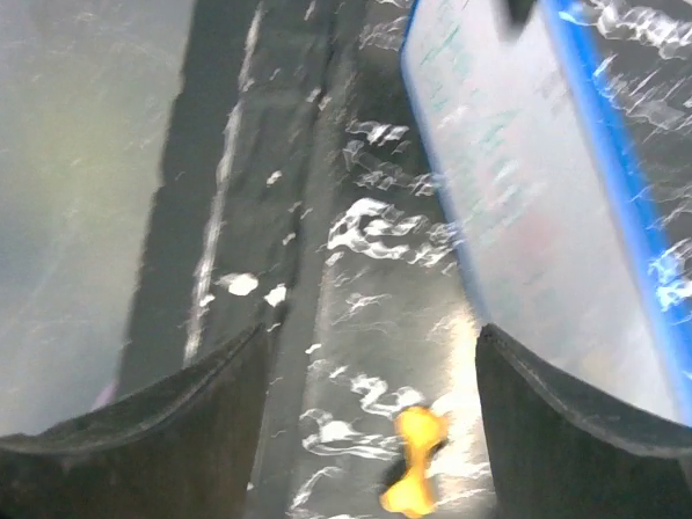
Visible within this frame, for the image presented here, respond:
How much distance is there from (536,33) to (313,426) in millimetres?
313

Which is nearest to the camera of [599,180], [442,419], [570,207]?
[599,180]

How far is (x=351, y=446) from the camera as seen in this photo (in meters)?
0.392

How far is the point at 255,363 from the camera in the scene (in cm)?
13.0

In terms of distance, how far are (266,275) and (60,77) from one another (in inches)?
9.71

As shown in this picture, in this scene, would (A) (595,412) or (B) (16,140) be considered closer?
(A) (595,412)

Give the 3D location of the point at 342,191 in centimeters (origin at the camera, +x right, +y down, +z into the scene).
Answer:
(-0.2, -5.6, 41.7)

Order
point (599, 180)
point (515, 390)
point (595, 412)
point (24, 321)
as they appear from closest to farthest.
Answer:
point (595, 412) → point (515, 390) → point (599, 180) → point (24, 321)

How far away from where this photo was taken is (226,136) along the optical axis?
429 mm

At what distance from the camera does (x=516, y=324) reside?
329 mm

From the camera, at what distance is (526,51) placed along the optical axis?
0.225m

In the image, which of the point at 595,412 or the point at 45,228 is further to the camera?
the point at 45,228

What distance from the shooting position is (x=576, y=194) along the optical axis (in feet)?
0.714

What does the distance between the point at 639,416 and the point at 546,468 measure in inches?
0.70

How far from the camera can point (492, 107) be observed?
27.7 cm

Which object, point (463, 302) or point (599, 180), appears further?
point (463, 302)

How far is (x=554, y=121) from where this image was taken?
8.60 inches

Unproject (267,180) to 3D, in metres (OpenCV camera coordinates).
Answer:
(-0.065, -0.066, 0.425)

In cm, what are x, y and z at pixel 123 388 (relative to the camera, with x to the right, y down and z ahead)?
(-17.7, 10.3, 40.9)

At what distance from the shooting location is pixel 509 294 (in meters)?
0.329

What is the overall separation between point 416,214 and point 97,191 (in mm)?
265

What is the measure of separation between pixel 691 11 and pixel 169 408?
0.518 meters

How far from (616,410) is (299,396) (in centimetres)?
34.1
